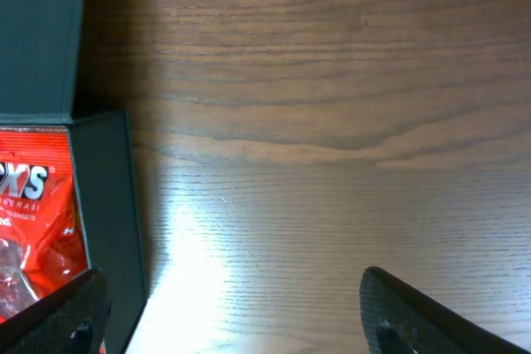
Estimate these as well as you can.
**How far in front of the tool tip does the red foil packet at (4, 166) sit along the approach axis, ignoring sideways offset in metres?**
0.115 m

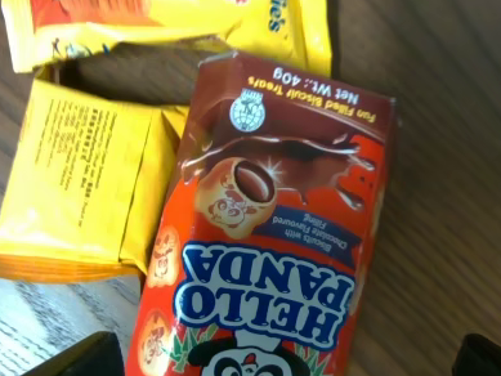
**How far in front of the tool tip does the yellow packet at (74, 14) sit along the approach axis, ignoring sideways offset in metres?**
0.085 m

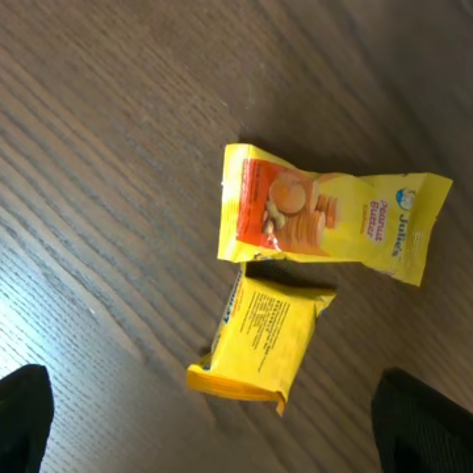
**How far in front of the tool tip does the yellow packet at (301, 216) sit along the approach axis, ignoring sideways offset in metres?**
0.139 m

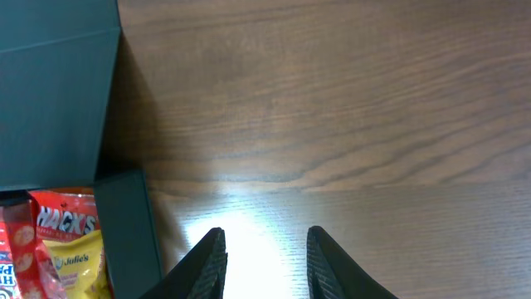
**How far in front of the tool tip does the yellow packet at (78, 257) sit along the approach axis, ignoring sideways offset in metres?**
0.124 m

